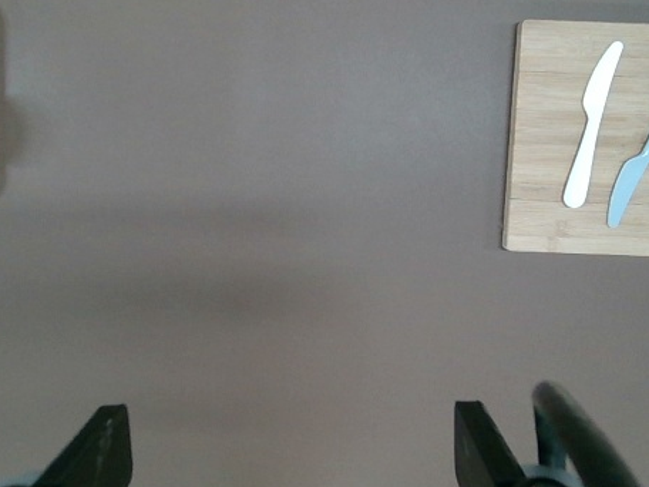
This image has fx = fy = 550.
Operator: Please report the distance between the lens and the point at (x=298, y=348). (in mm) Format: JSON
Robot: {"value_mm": 616}
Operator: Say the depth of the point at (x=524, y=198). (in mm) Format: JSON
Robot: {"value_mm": 573}
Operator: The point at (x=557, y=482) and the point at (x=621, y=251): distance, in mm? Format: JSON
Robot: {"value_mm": 547}
